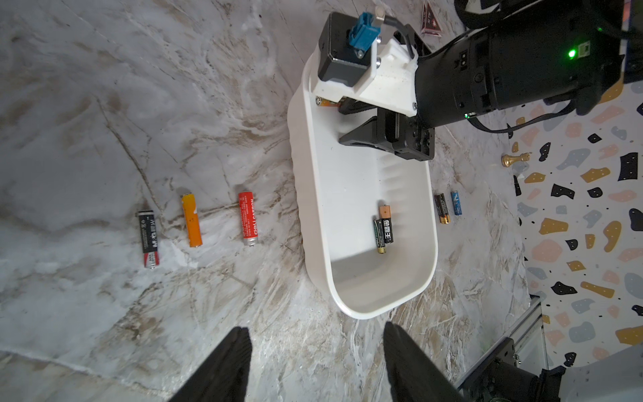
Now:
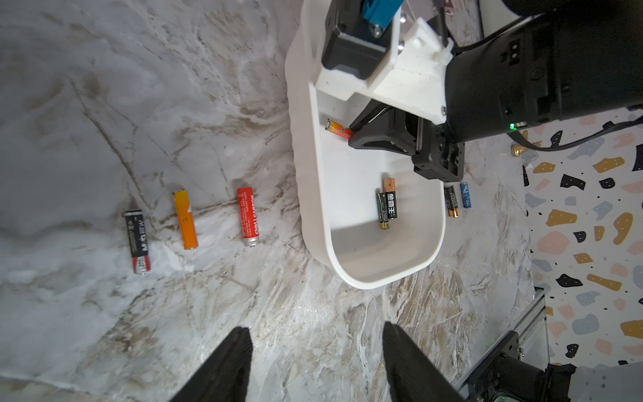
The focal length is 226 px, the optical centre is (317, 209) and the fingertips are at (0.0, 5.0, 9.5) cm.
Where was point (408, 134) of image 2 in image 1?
[387, 142]
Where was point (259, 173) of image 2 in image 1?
[258, 179]
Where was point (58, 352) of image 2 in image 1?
[75, 337]
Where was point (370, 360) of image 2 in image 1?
[363, 359]
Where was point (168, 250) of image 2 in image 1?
[175, 248]
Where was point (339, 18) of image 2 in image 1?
[331, 46]
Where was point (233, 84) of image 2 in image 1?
[237, 100]
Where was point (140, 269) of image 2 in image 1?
[150, 263]
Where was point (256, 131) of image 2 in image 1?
[256, 141]
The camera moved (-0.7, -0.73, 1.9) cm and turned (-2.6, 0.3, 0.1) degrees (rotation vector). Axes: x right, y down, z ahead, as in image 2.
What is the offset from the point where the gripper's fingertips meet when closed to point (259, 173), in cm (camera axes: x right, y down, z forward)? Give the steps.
Match in image 1: (258, 179)
Lens distortion: small
Without the rotation = (258, 179) rotated by (2.6, -0.3, -0.1) degrees = (256, 169)
Parallax in y = 169 − 173 = -4 px, too small to triangulate
Depth ≈ 21.4 cm
Right of the camera ≈ -5.6 cm
Down from the camera ≈ -3.2 cm
From the fingertips = (right, down, depth) − fingertips = (-5.6, -3.2, 21.4) − (0.0, 5.0, 9.5) = (-5.6, -8.2, 11.9) cm
Between the fingers? no
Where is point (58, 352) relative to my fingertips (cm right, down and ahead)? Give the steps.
Match in image 1: (75, 337)
Lens distortion: small
Without the rotation = (75, 337) rotated by (2.6, -0.3, -0.1) degrees = (79, 325)
Parallax in y = 325 − 352 = -27 px
Pixels from centre = 325 − 209 = 116 px
Depth = (focal length × move down − pixels from centre × move ahead) ÷ parallax = (226 × (-0.73) − 116 × 1.9) ÷ (-27) = (-164.98 − 220.4) ÷ (-27) = -385.38 ÷ (-27) = 14.3 cm
Right of the camera ≈ -16.5 cm
Down from the camera ≈ 8.5 cm
From the fingertips = (right, down, depth) − fingertips = (-16.5, 8.5, 14.3) − (0.0, 5.0, 9.5) = (-16.5, 3.5, 4.8) cm
Between the fingers? no
